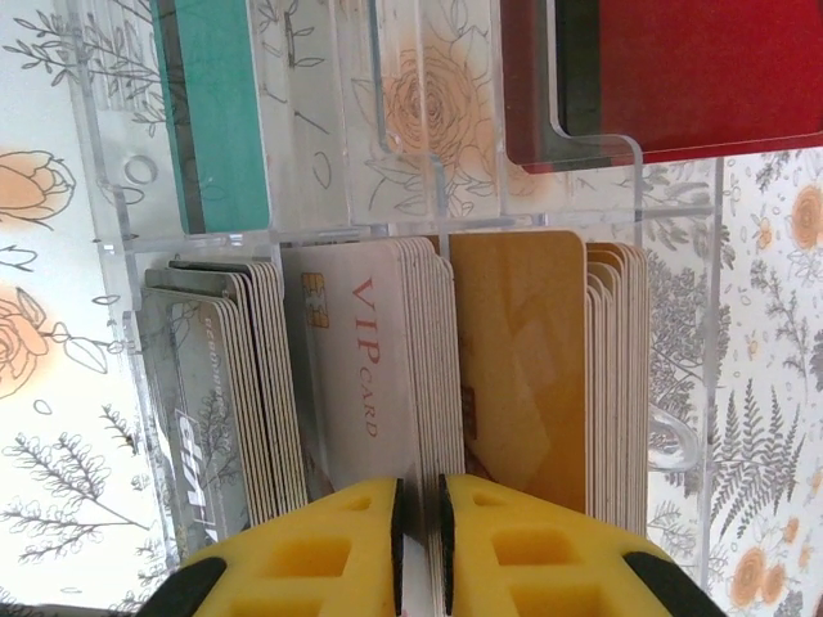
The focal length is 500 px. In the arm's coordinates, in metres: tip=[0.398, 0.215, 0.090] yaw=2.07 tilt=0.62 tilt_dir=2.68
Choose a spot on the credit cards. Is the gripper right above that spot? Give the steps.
Credit cards: pixel (367, 373)
Going straight down, the gripper lands at: (421, 499)
Offset right in the picture ≈ -0.008 m
Offset up in the picture ≈ 0.025 m
Picture right, in the arm's axes = (cos(yaw), sin(yaw)) = (cos(2.07), sin(2.07)) = (-0.479, 0.878)
Picture up, in the arm's axes = (-sin(yaw), cos(yaw)) = (-0.878, -0.479)
Move = offset right · picture right + offset up · picture up = -0.008 · (-0.479, 0.878) + 0.025 · (-0.878, -0.479) = (-0.018, -0.019) m
New position = tip + move = (0.398, 0.215) + (-0.018, -0.019) = (0.380, 0.196) m
Distance to move = √((-0.018)² + (-0.019)²) = 0.026 m
Lined up (within 0.02 m)? 0.026 ≥ 0.02, so no
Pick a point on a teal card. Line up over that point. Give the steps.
Teal card: pixel (212, 116)
Going straight down, the gripper lands at: (421, 499)
Offset right in the picture ≈ -0.021 m
Offset up in the picture ≈ 0.084 m
Picture right, in the arm's axes = (cos(yaw), sin(yaw)) = (cos(2.07), sin(2.07)) = (-0.479, 0.878)
Picture up, in the arm's axes = (-sin(yaw), cos(yaw)) = (-0.878, -0.479)
Move = offset right · picture right + offset up · picture up = -0.021 · (-0.479, 0.878) + 0.084 · (-0.878, -0.479) = (-0.064, -0.059) m
New position = tip + move = (0.398, 0.215) + (-0.064, -0.059) = (0.334, 0.156) m
Distance to move = √((-0.064)² + (-0.059)²) = 0.087 m
Lined up before the move (within 0.02 m)? 0.087 ≥ 0.02, so no
